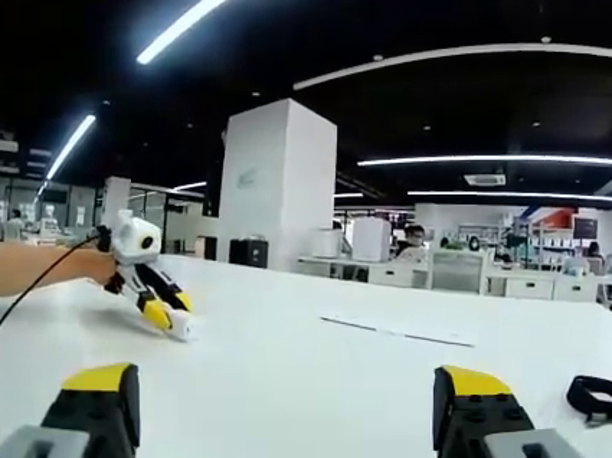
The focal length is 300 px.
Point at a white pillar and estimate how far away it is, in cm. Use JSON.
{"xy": [280, 146], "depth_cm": 331.8}
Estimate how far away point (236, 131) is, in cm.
377.2
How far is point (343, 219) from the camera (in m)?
5.184
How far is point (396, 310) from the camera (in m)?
0.676
